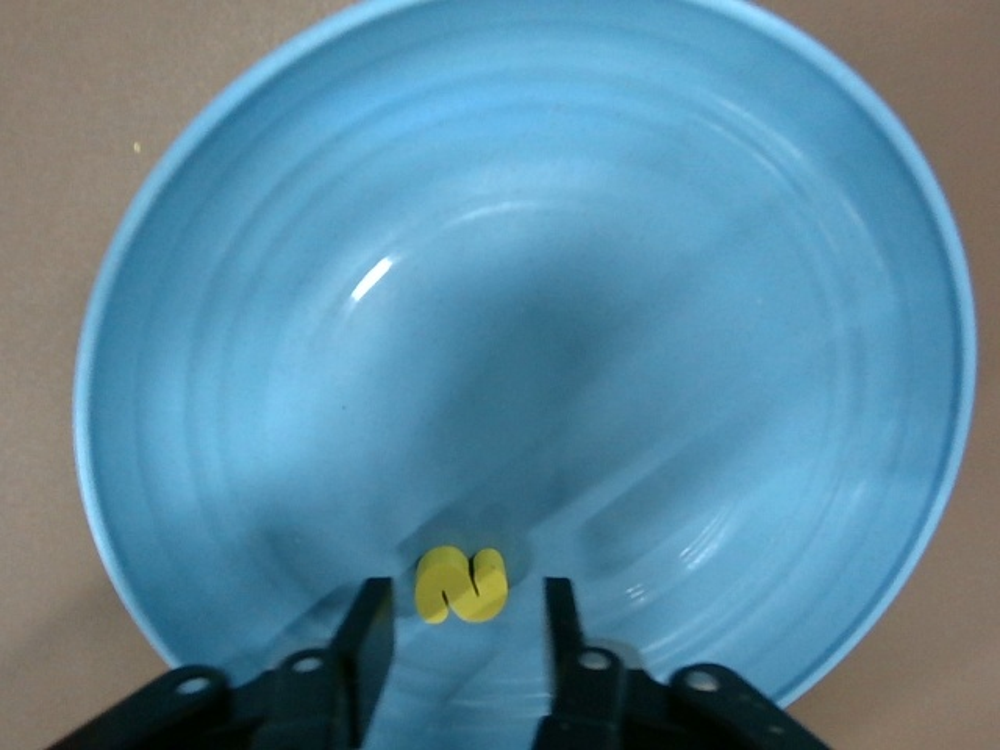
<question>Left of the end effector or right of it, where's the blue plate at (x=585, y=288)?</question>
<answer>Right</answer>
